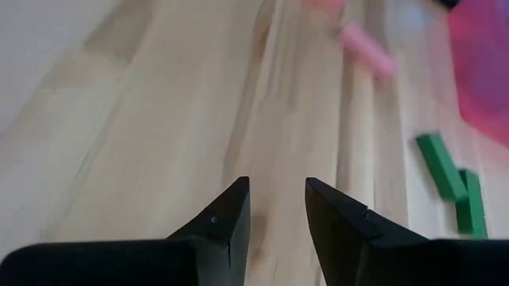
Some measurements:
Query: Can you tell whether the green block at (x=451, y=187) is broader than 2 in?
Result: No.
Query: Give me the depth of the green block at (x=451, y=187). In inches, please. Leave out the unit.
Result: 10.4
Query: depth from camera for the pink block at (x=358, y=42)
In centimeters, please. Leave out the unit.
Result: 28.1
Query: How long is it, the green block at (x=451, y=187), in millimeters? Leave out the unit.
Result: 74
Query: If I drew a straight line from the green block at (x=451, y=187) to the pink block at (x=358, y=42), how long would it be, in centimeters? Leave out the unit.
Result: 18.0
